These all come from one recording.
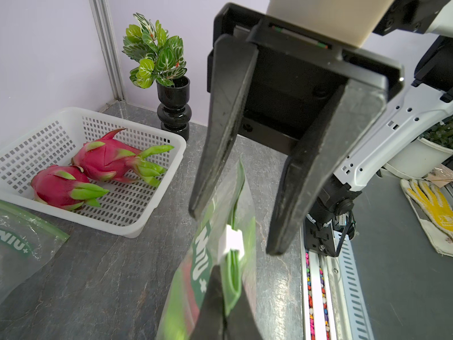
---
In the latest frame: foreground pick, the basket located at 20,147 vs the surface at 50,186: the surface at 50,186
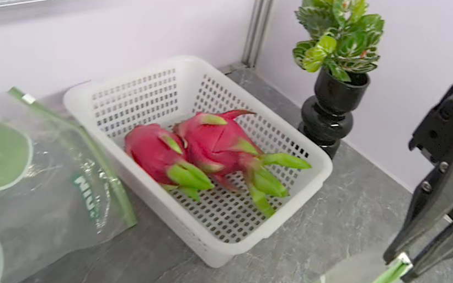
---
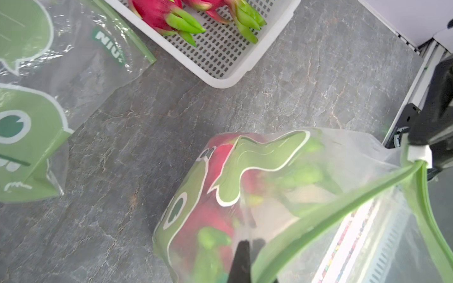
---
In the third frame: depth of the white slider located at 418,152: 11.1 cm
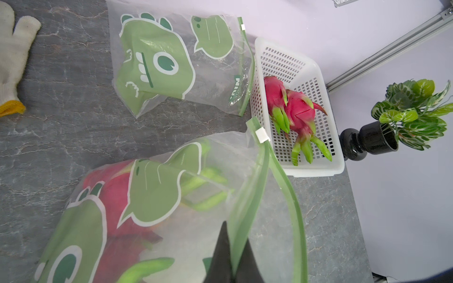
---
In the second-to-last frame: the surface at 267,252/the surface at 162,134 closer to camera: the surface at 267,252
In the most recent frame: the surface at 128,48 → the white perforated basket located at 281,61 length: 42.2 cm
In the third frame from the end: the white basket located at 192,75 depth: 71.8 cm
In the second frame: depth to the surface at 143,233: 54.7 cm
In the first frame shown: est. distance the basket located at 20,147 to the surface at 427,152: 110.4 cm
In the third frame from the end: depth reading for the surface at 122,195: 53.7 cm
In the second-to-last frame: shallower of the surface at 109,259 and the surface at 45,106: the surface at 45,106
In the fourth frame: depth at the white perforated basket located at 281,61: 50.4 cm
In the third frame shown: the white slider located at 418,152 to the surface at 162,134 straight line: 38.3 cm
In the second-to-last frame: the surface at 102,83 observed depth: 37.7 cm
